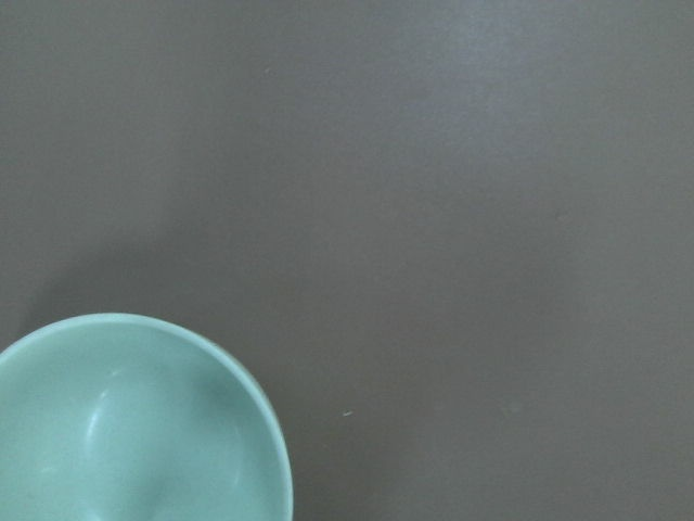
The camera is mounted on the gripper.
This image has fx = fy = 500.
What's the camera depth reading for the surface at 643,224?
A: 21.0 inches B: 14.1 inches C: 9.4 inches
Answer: C
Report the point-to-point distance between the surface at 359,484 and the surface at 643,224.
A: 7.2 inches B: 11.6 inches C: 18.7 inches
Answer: A
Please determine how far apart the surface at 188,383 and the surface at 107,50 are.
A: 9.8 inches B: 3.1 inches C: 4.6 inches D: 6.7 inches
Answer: D
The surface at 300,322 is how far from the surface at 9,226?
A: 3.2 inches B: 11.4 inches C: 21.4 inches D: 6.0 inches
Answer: D
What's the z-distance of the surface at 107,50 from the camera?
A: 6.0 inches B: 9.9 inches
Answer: B
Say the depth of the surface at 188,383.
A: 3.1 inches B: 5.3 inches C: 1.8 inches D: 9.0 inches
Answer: D
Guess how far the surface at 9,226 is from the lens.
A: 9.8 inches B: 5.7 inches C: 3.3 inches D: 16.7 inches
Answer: A
